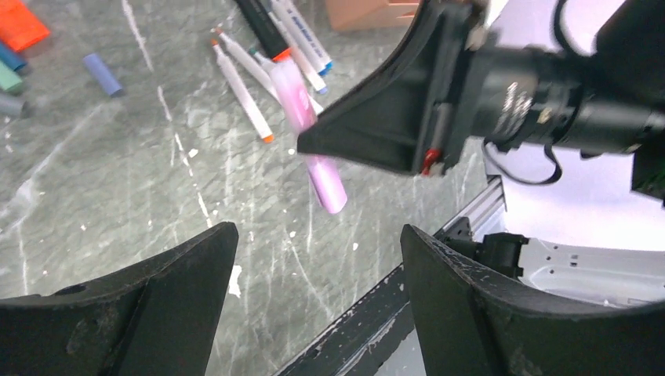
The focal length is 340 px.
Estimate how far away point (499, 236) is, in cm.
51.8
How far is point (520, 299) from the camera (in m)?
0.069
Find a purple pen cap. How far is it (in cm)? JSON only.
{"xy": [324, 175], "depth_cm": 24.8}
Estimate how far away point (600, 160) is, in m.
0.631
